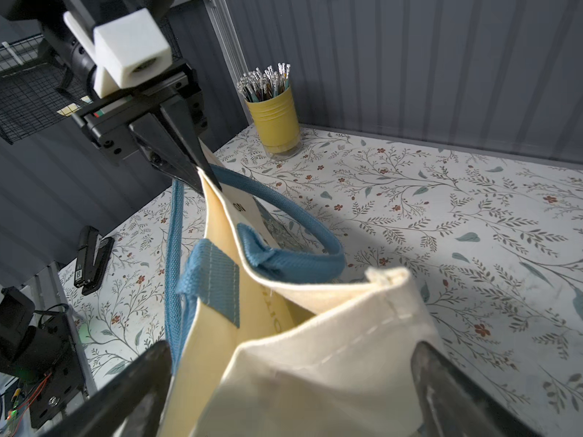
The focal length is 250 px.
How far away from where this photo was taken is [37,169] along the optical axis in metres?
0.565

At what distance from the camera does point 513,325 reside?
28.7 centimetres

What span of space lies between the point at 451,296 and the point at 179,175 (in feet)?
1.167

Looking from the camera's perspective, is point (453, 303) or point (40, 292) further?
point (40, 292)

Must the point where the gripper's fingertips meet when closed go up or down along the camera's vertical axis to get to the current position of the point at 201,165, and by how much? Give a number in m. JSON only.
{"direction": "up", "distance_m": 0.089}

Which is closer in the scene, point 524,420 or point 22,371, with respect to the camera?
point 524,420

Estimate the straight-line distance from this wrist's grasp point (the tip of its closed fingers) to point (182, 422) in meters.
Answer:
0.050

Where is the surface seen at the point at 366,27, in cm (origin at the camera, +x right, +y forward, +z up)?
(16.2, 52.5, 38.7)

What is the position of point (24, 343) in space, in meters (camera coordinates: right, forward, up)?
(-0.408, 0.380, -0.180)

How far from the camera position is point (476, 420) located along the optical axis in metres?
0.064

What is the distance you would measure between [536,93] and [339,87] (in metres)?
0.401

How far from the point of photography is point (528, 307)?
294 millimetres

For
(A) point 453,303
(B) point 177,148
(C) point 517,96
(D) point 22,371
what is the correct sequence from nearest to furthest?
(B) point 177,148 → (A) point 453,303 → (D) point 22,371 → (C) point 517,96

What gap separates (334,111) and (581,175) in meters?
0.521

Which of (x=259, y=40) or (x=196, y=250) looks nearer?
(x=196, y=250)

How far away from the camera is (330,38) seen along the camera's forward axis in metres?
0.587

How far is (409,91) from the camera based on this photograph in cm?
54.7

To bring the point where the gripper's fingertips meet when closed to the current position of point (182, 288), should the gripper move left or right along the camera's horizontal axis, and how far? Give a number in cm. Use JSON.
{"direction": "left", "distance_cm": 6.1}

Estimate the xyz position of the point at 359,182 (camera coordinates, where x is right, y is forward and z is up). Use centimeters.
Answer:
(14.5, 52.1, 7.2)

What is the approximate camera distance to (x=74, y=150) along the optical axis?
598 millimetres

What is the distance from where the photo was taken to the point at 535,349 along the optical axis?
268 mm

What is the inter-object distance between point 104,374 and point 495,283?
58.4cm

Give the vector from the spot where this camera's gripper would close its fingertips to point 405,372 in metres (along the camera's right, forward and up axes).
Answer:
(0.042, -0.003, -0.005)

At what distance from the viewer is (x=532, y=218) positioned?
36.7cm

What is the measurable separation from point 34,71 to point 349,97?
701mm

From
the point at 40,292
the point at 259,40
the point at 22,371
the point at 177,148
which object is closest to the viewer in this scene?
the point at 177,148

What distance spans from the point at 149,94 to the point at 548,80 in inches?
23.06
